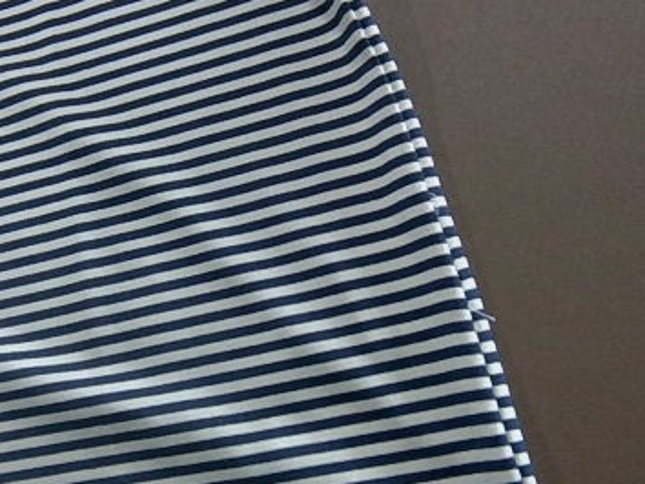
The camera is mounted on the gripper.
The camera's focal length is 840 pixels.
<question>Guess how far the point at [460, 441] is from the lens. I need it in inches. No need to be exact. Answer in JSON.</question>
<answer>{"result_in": 9}</answer>
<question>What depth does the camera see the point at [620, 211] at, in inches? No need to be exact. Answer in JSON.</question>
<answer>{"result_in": 10}</answer>
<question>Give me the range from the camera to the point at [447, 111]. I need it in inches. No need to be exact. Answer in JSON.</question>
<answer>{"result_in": 10}</answer>
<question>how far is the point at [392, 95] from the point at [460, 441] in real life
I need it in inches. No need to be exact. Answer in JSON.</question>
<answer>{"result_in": 4}</answer>
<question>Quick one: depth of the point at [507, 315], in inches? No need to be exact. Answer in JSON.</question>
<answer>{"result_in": 10}</answer>
